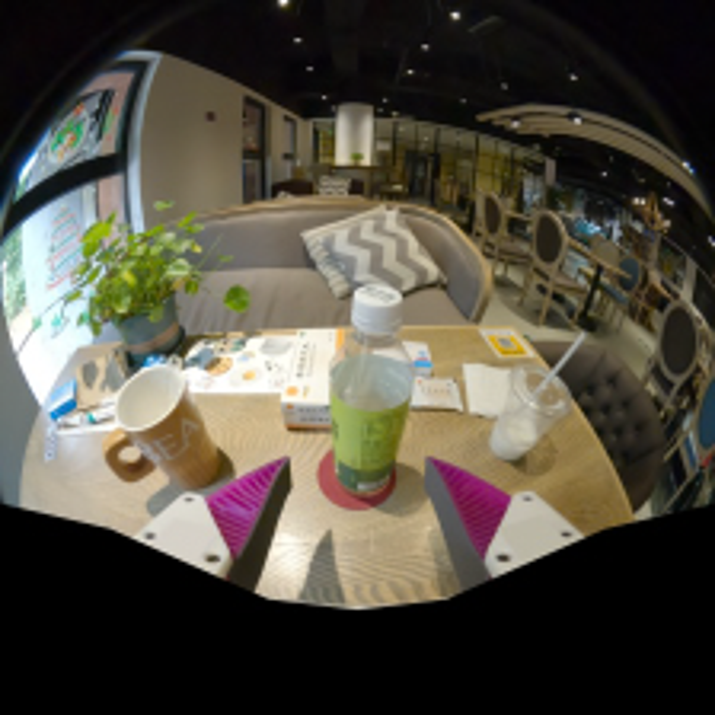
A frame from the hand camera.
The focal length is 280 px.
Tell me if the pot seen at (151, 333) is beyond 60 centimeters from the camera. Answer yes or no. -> no
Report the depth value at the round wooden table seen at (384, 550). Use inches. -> ~8.9 inches
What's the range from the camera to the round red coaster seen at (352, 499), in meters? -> ~0.273 meters
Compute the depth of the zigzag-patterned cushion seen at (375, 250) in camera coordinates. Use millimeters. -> ~1087 millimeters
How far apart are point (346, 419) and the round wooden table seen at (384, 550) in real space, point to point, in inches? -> ~6.0 inches
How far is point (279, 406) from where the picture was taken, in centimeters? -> ~37.3 centimeters
